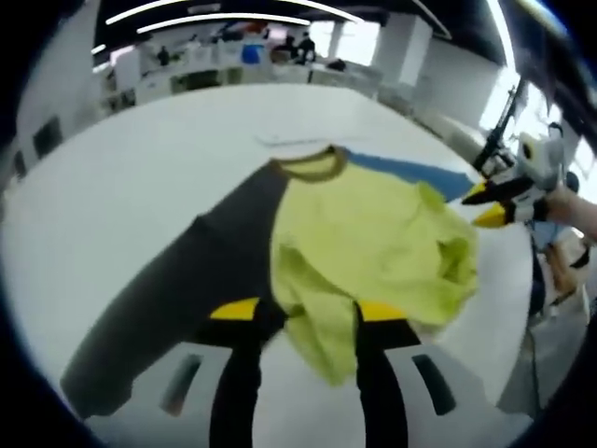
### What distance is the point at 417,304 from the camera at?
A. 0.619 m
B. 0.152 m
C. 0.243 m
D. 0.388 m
B. 0.152 m

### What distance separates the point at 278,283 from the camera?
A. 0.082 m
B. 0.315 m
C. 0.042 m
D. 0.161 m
D. 0.161 m

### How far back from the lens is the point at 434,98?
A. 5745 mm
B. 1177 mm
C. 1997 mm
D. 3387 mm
D. 3387 mm

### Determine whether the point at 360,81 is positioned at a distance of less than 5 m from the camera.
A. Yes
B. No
A. Yes

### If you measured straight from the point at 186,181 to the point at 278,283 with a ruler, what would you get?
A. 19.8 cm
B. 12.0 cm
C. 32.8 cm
A. 19.8 cm

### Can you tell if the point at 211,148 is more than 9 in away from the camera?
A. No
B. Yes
B. Yes

